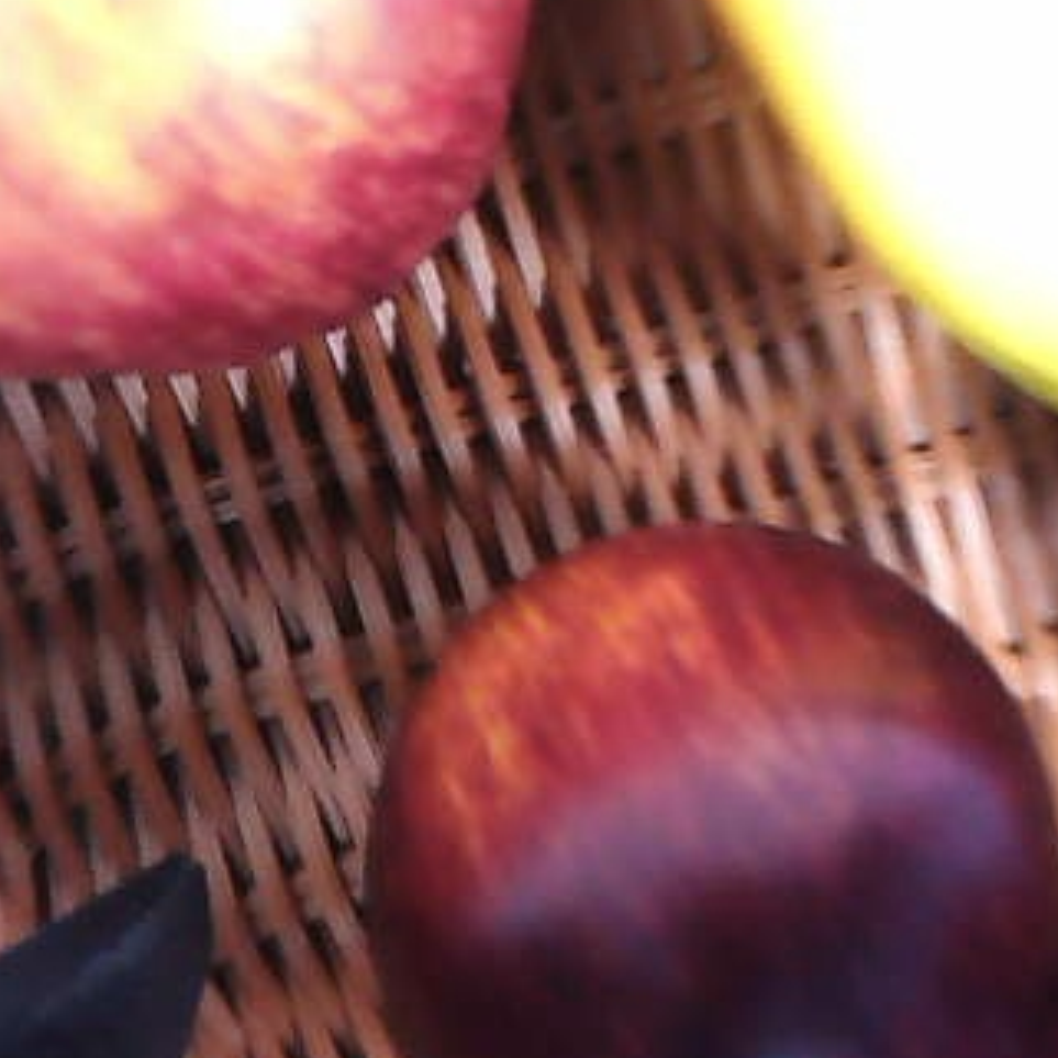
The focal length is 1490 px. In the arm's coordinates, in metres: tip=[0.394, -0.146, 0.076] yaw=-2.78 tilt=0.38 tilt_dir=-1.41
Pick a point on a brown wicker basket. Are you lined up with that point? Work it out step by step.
Brown wicker basket: pixel (4, 641)
Spot straight below the gripper: (742, 888)
Offset right in the picture ≈ -0.073 m
Offset up in the picture ≈ 0.019 m
Picture right, in the arm's axes = (cos(yaw), sin(yaw)) = (cos(-2.78), sin(-2.78)) = (-0.935, -0.354)
Picture up, in the arm's axes = (-sin(yaw), cos(yaw)) = (0.354, -0.935)
Move = offset right × picture right + offset up × picture up = -0.073 × (-0.935, -0.354) + 0.019 × (0.354, -0.935) = (0.075, 0.008) m
New position = tip + move = (0.394, -0.146) + (0.075, 0.008) = (0.469, -0.138) m
Length of the move = √(0.075² + 0.008²) = 0.075 m
Lined up (within 0.02 m)? 0.075 ≥ 0.02, so no
